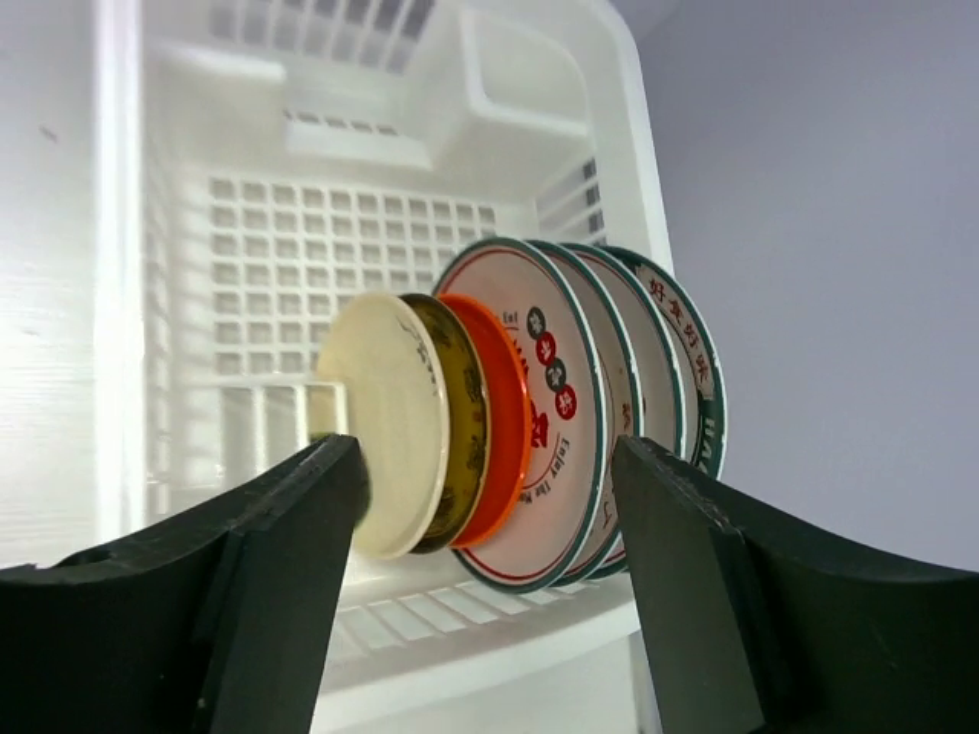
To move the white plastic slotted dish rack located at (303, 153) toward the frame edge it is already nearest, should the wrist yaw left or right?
right
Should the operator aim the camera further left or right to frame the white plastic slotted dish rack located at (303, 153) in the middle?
left
